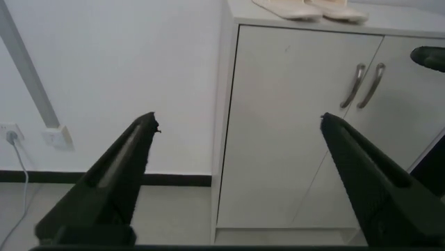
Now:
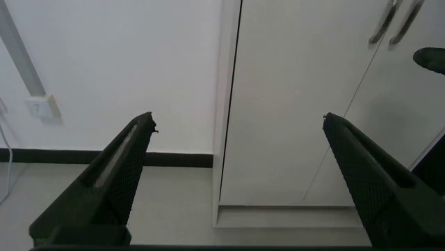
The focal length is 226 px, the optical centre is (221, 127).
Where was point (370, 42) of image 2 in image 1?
[341, 107]
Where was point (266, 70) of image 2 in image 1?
[254, 127]
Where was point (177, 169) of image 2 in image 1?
[178, 187]
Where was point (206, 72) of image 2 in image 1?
[205, 106]
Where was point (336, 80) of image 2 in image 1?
[314, 133]
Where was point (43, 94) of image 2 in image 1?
[57, 125]
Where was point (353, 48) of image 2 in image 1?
[327, 110]
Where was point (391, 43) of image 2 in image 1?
[358, 107]
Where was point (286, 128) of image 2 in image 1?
[272, 168]
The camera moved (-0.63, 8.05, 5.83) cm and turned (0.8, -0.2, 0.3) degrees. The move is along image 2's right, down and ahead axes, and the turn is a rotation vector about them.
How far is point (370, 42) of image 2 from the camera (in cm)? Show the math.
In image 1: (341, 107)
Lens distortion: small
Without the rotation = (341, 107) rotated by (-0.8, 0.2, -0.3) degrees = (342, 110)
Disparity in y = 110 - 42 = 68 px
Pixels from centre = 110 - 127 = -17 px
Depth = (focal length · move down - pixels from centre · move ahead) / disparity = (226 · 8.05 - (-17) · 5.83) / 68 = (1819.3 - (-99.11)) / 68 = 1918.41 / 68 = 28.2 cm
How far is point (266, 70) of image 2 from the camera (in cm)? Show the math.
In image 1: (254, 127)
Lens distortion: small
Without the rotation = (254, 127) rotated by (-0.8, 0.2, -0.3) degrees = (255, 130)
Disparity in y = 130 - 70 = 60 px
Pixels from centre = 130 - 127 = 3 px
Depth = (focal length · move down - pixels from centre · move ahead) / disparity = (226 · 8.05 - 3 · 5.83) / 60 = (1819.3 - 17.49) / 60 = 1801.81 / 60 = 30.0 cm
